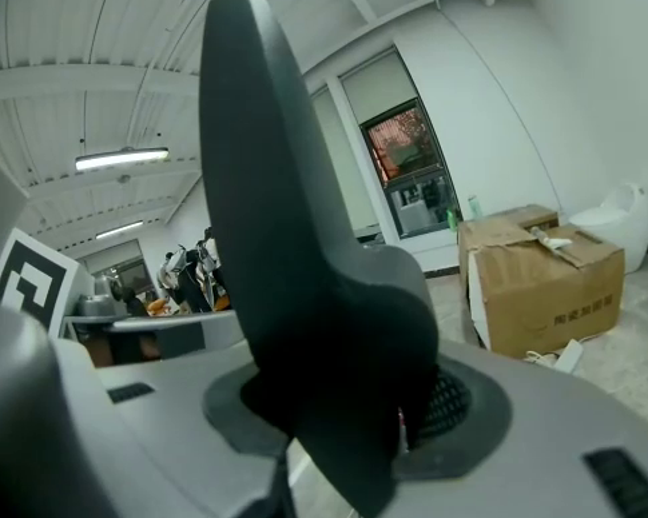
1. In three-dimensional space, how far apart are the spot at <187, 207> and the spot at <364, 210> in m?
4.49m
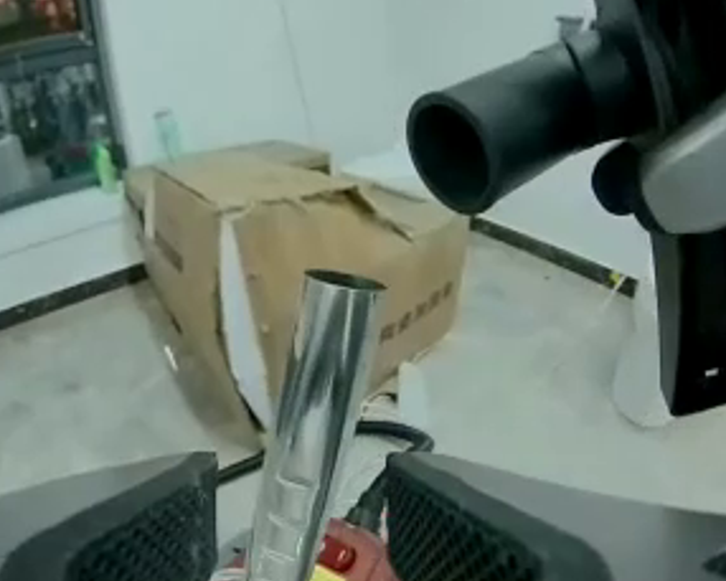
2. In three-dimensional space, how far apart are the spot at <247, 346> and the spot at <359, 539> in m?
0.44m
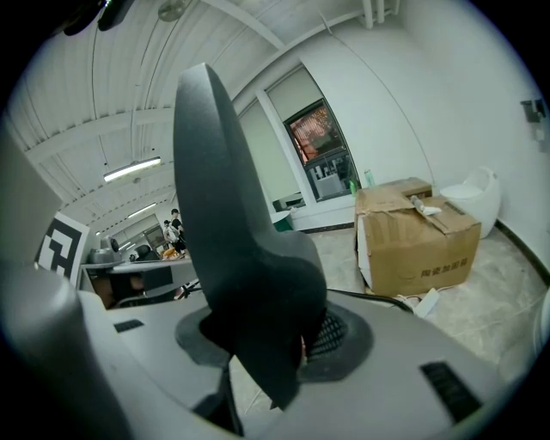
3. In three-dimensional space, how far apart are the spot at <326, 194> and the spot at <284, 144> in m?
1.05m
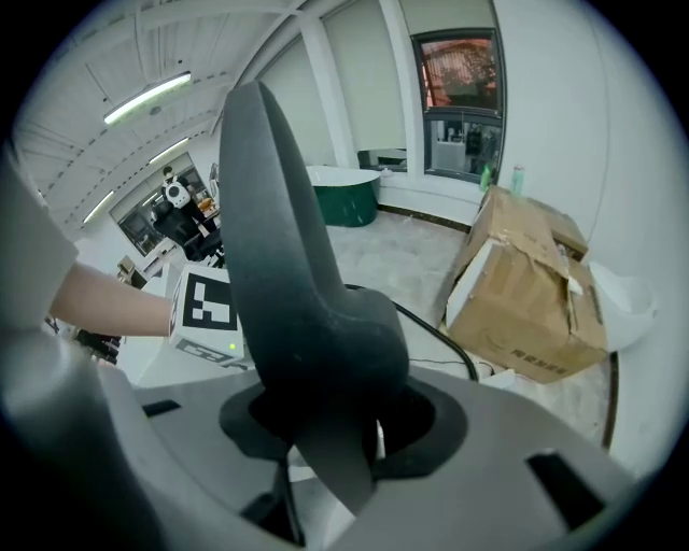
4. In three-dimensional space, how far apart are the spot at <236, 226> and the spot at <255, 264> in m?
0.02m
